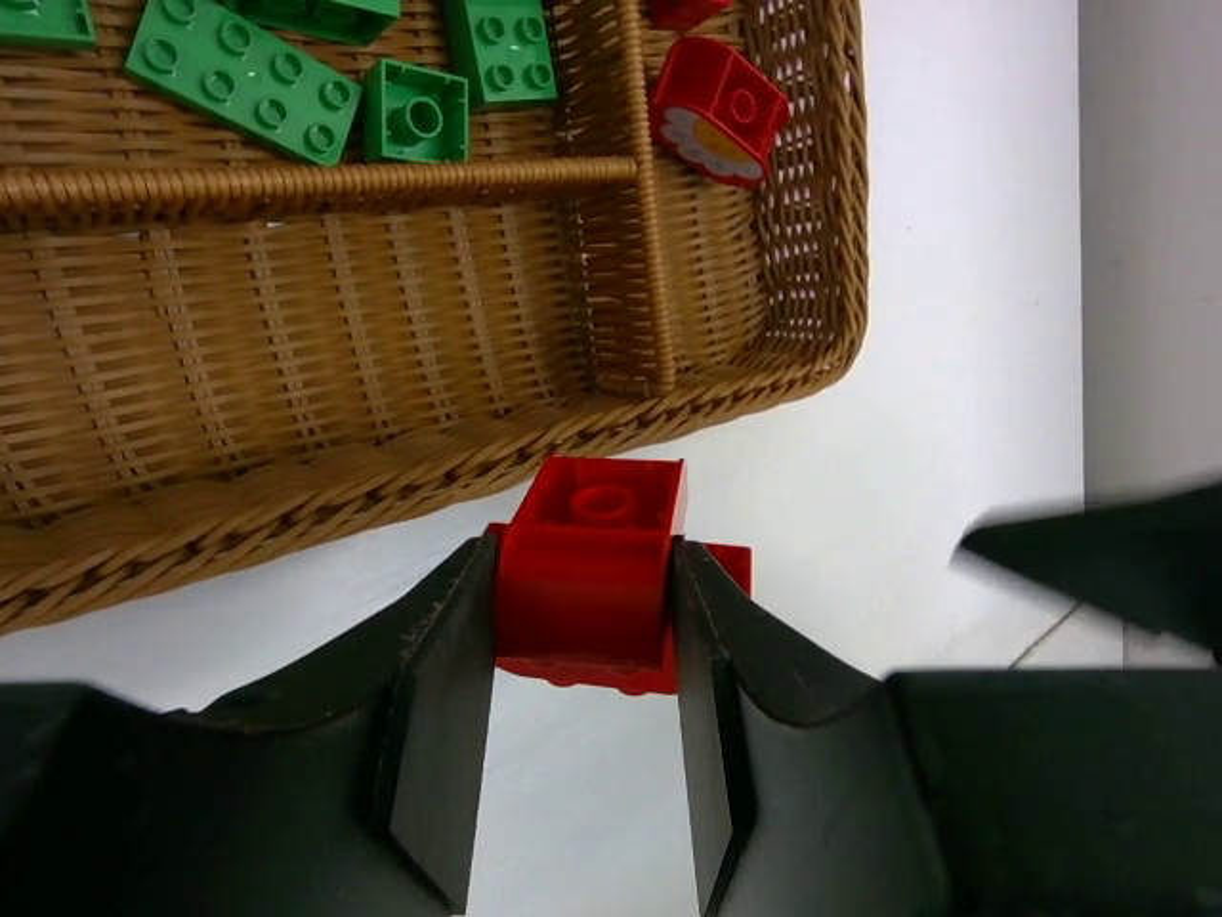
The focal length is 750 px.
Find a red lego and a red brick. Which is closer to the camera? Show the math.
Red lego: pixel (596, 554), depth ≈ 13.9 cm
Red brick: pixel (608, 501), depth ≈ 16.0 cm
Depths: 13.9 < 16.0
Closer: red lego
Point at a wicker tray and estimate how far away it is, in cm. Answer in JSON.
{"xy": [384, 490], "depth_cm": 23.8}
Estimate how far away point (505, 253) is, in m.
0.309
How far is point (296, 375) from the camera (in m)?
0.267
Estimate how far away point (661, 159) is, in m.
0.342
